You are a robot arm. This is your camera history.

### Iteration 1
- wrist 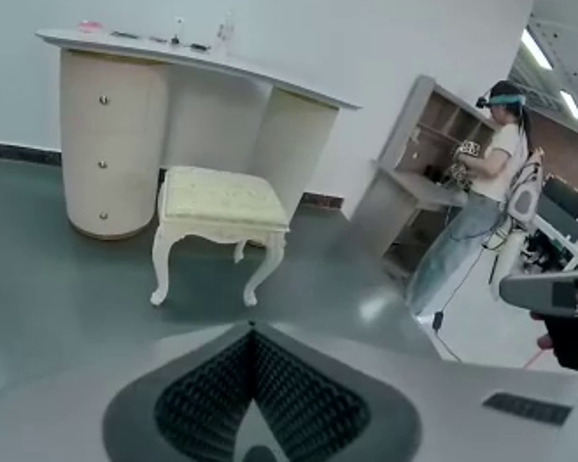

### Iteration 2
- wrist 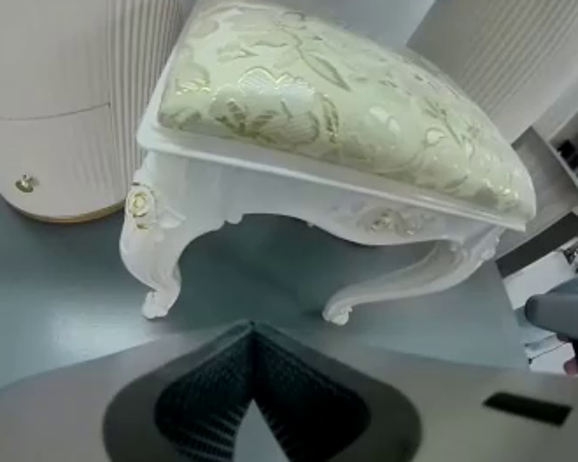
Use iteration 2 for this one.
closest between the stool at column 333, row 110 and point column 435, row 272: The stool at column 333, row 110.
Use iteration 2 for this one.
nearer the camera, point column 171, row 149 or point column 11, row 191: Point column 171, row 149.
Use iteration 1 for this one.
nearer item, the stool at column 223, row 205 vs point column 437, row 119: The stool at column 223, row 205.
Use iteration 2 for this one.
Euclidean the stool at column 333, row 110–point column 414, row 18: 19.9 inches.
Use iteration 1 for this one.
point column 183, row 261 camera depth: 38.8 inches.
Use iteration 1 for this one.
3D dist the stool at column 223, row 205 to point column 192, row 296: 16.0 inches.
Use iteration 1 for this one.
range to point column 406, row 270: 82.8 inches.
